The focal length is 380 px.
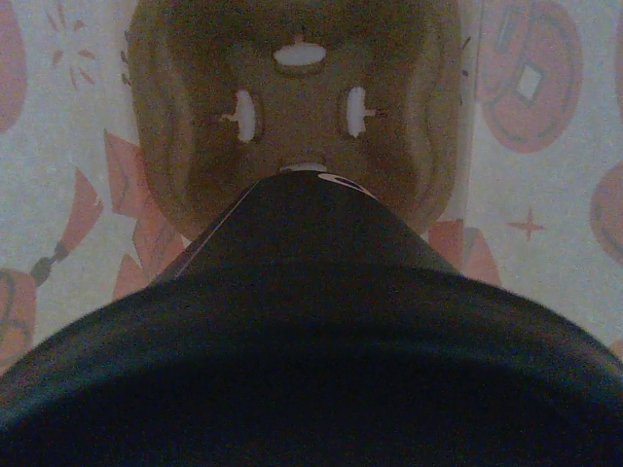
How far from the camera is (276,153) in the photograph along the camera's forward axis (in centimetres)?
16.5

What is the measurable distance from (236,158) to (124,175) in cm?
5.3

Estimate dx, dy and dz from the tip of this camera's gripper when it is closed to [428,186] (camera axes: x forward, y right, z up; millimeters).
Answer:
(68, 50, 56)

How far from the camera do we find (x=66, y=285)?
0.630 ft

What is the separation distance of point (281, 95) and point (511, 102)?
9.8 centimetres

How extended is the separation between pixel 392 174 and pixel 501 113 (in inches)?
2.18

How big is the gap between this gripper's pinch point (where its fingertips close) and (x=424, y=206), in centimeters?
9.7

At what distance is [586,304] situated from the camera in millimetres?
191

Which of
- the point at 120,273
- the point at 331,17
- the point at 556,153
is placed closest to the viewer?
the point at 331,17

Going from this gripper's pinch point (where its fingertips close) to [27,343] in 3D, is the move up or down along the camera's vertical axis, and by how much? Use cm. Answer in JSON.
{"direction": "down", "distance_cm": 2.3}

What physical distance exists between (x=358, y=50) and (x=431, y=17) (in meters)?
0.029

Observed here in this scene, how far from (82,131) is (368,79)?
0.416 ft

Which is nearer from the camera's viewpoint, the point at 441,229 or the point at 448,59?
the point at 448,59

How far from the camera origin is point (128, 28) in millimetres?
155

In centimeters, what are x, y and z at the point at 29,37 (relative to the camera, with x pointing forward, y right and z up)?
(15.7, -11.5, 8.2)

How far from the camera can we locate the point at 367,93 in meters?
0.157

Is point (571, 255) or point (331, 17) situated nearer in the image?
point (331, 17)

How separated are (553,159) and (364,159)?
8.6cm

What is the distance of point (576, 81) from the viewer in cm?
16.0

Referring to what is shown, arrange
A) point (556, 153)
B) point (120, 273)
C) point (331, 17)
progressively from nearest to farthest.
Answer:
point (331, 17)
point (556, 153)
point (120, 273)

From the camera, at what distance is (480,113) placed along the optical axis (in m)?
0.164

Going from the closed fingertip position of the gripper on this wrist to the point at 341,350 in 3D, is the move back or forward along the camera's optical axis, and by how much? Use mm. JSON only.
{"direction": "back", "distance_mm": 48}

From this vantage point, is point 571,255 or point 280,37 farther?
point 571,255

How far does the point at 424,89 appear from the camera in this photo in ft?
0.493

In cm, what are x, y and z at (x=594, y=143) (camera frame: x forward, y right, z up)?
(16.7, 12.7, 4.0)

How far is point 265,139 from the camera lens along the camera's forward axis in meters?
0.164

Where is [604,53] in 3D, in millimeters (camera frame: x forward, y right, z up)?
(156, 123, 75)
